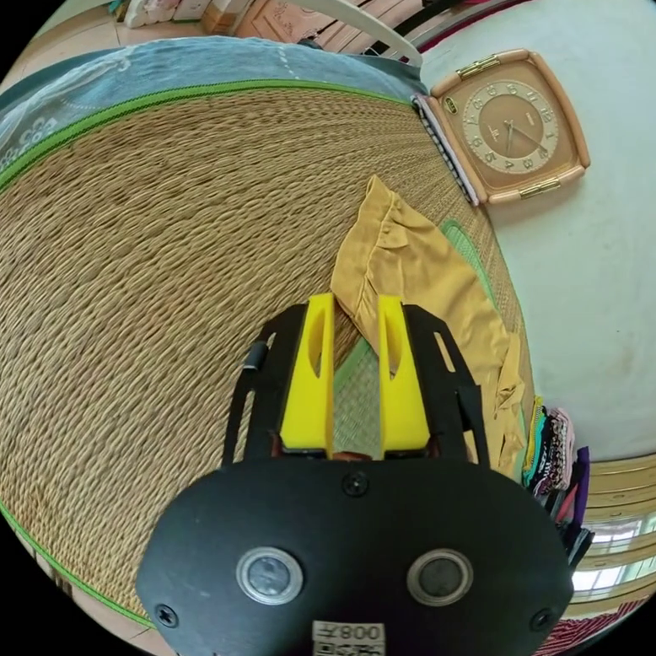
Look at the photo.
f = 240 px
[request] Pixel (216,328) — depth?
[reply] Estimated at 15.2 centimetres.
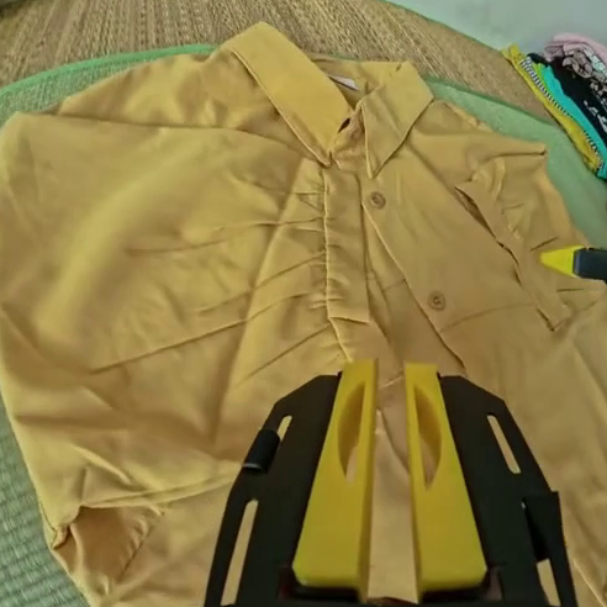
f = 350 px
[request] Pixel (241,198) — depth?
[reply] Estimated at 23.0 centimetres.
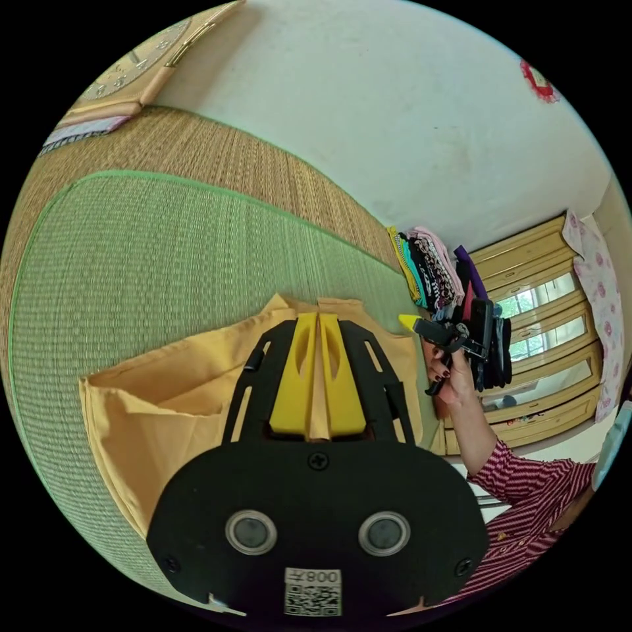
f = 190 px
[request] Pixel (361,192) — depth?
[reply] Estimated at 54.7 centimetres.
